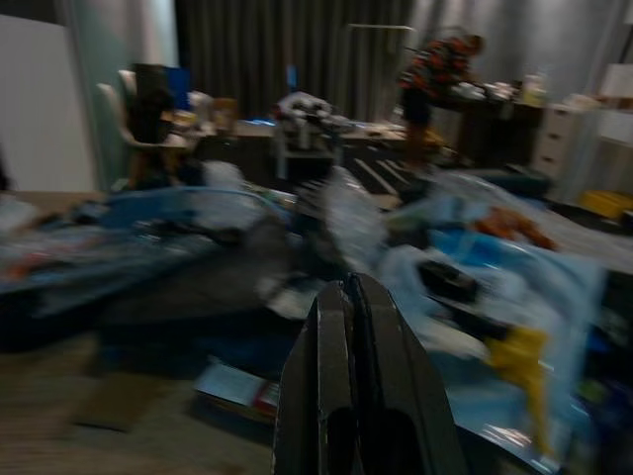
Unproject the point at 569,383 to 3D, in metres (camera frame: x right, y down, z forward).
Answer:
(0.149, 0.089, 0.236)

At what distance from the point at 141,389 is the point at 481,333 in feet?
0.82

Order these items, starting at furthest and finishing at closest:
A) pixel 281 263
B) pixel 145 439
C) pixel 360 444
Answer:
pixel 281 263 → pixel 145 439 → pixel 360 444

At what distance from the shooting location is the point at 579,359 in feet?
0.80

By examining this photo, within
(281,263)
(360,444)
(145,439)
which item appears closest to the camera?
(360,444)

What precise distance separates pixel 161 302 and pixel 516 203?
431mm

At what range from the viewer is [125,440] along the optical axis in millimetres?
268

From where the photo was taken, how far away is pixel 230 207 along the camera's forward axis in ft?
1.39

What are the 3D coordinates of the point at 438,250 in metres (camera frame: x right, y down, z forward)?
(0.104, 0.016, 0.341)

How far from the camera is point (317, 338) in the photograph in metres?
0.08

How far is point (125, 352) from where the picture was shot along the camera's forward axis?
1.105 ft

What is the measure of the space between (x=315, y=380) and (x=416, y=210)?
373 millimetres

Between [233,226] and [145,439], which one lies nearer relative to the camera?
[145,439]

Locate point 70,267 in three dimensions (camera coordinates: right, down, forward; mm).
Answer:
(-207, 31, 342)

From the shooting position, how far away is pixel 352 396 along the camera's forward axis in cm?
6.9

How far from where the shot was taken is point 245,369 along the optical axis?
0.30 meters

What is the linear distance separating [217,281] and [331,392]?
11.28 inches

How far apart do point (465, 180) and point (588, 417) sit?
39.7 centimetres

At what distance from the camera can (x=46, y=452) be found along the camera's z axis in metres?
0.26

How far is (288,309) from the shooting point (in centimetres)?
27.8

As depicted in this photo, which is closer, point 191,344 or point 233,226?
point 191,344

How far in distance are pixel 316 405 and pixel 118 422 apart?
0.883 feet

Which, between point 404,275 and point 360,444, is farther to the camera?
point 404,275
